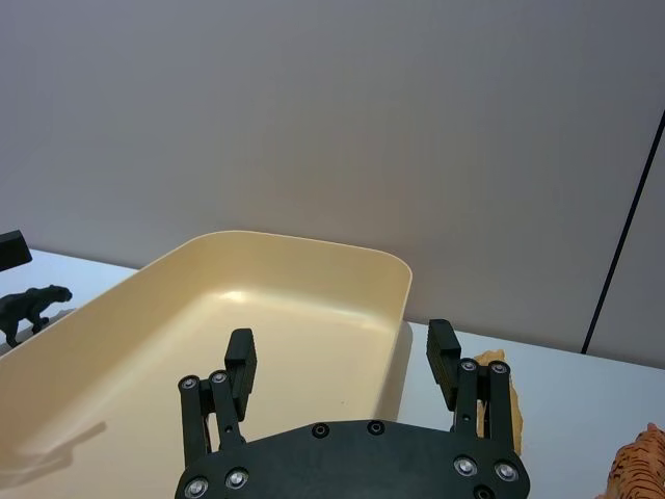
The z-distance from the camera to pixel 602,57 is 30.4 cm.
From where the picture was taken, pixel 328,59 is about 36.6 cm away.
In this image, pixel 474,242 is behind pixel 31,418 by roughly 10.2 cm.
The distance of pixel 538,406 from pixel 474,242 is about 15.6 cm.
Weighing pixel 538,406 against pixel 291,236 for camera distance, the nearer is pixel 538,406.
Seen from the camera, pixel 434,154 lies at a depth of 37.3 cm.
